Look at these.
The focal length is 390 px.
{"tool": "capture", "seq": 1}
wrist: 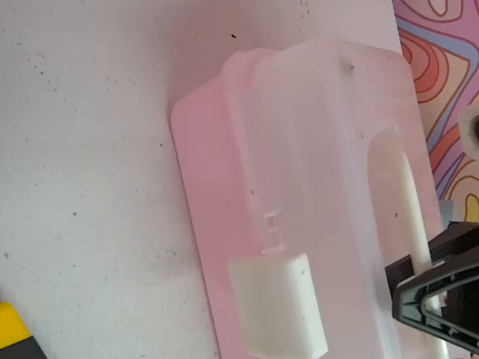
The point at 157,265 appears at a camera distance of 25.7cm.
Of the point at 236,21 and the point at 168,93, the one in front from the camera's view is the point at 168,93.
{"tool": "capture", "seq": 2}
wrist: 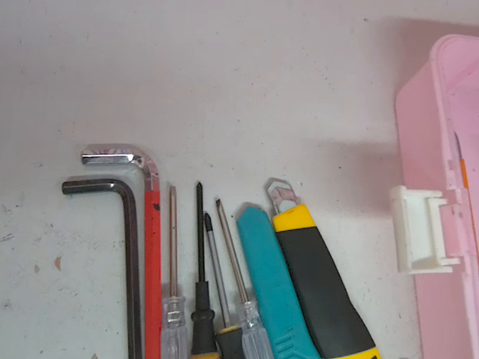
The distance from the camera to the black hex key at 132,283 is 27.1cm.
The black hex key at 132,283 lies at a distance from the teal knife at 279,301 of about 10.0cm.
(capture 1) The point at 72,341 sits 21.7cm from the camera.
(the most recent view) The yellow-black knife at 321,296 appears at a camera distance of 27.7cm.
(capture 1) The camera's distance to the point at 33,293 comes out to 20.8cm.
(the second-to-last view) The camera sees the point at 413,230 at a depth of 19.9cm.
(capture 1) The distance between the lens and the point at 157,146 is 26.9cm.
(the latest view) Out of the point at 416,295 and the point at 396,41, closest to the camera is the point at 416,295.
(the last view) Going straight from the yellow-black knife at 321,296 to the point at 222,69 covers 18.1cm.
